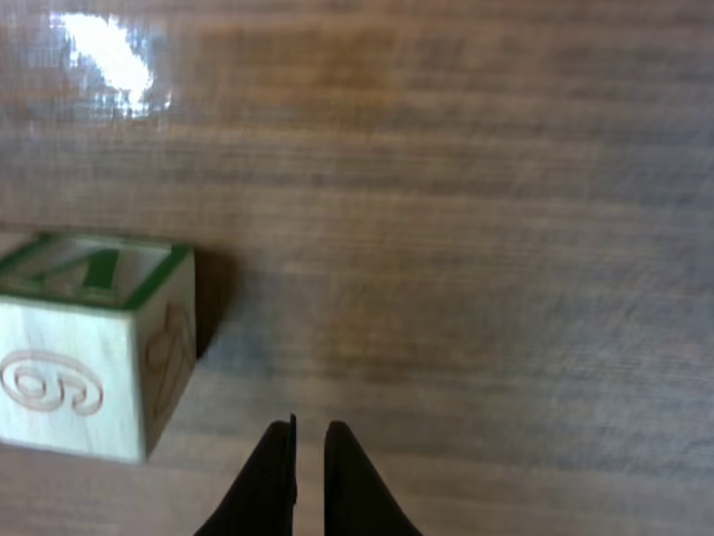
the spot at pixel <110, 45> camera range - 0.08 m
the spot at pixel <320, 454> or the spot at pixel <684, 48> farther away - the spot at pixel <320, 454>
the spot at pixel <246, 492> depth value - 0.06 m
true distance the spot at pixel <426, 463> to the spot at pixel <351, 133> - 0.08 m
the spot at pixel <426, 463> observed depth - 0.12 m
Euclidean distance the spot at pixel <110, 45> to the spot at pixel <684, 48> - 0.09 m
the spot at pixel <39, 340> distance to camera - 0.07 m
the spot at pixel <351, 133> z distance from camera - 0.09 m
